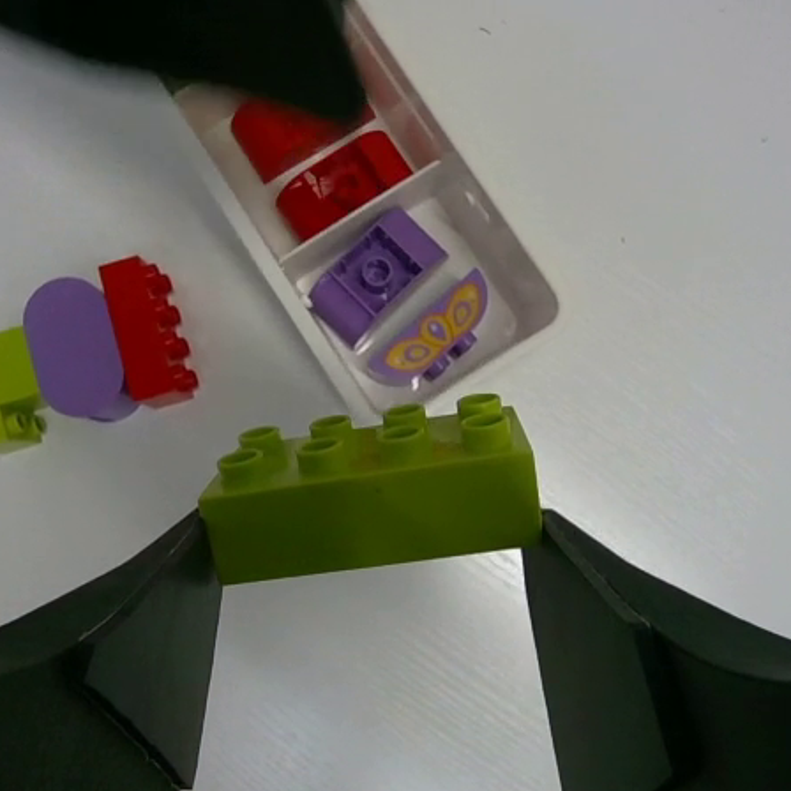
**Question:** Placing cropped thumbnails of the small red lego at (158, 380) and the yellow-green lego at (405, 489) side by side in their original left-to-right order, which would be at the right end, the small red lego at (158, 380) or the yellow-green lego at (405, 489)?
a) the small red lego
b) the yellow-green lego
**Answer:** b) the yellow-green lego

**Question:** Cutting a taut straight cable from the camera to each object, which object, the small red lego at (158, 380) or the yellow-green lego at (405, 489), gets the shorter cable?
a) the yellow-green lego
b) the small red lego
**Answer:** a) the yellow-green lego

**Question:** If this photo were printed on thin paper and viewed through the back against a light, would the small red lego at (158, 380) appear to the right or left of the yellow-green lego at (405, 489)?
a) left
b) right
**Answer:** b) right

